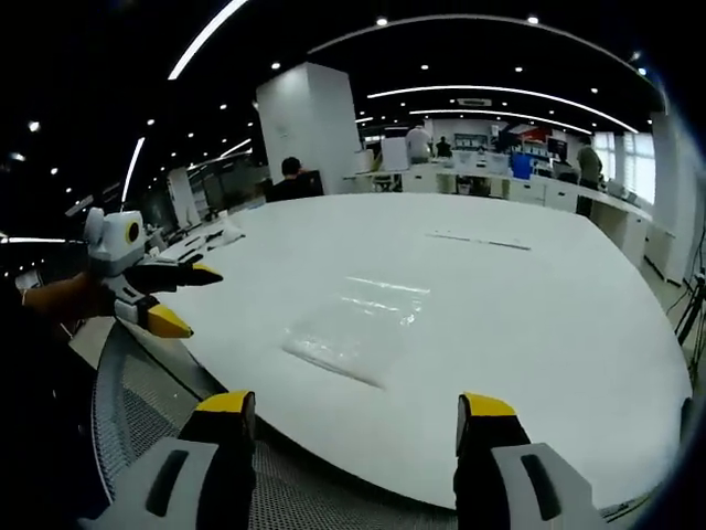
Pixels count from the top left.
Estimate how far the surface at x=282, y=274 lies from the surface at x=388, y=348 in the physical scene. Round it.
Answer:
Roughly 33 cm in a straight line.
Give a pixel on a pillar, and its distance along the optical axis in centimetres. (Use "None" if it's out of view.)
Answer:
x=311, y=128, 222 cm
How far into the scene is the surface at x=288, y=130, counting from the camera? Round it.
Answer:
Estimated at 233 cm.
